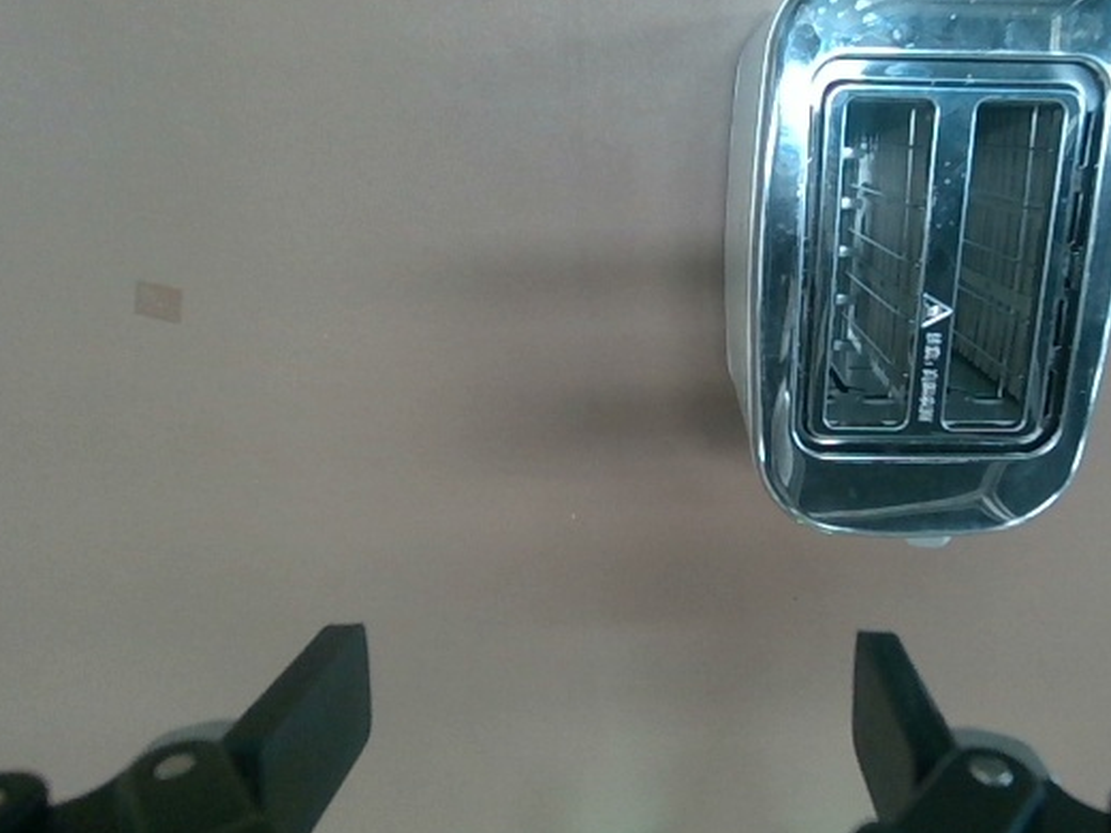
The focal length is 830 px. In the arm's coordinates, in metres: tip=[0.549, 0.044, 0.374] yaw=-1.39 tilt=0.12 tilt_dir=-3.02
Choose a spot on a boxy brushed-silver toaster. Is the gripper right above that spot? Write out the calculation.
Boxy brushed-silver toaster: at (936, 242)
Spot straight below the gripper: (654, 304)
Gap right in the image ≈ 0.121 m
Gap up in the image ≈ 0.058 m
Image right, in the arm's axes = (cos(yaw), sin(yaw)) = (cos(-1.39), sin(-1.39)) = (0.180, -0.984)
Image up, in the arm's axes = (-sin(yaw), cos(yaw)) = (0.984, 0.180)
Move = gap right * image right + gap up * image up = 0.121 * (0.180, -0.984) + 0.058 * (0.984, 0.180) = (0.079, -0.109) m
Target = tip + move = (0.549, 0.044) + (0.079, -0.109) = (0.628, -0.065) m
Distance to move = sqrt(0.079^2 + (-0.109)^2) = 0.135 m
Lined up (within 0.02 m)? 0.135 >= 0.02, so no
